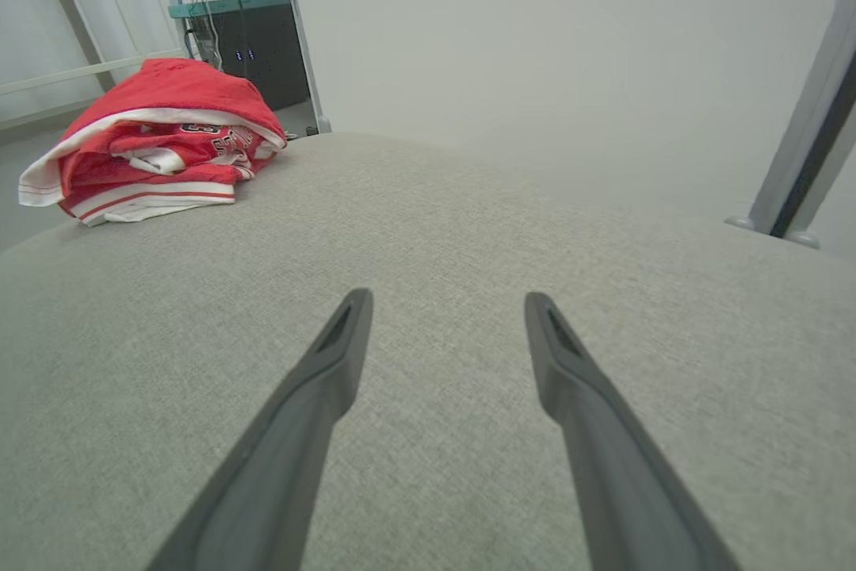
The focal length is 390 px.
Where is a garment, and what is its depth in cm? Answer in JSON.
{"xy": [154, 139], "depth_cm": 32.4}
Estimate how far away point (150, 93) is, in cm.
34.8
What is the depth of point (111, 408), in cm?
18.7
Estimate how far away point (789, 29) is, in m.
0.411
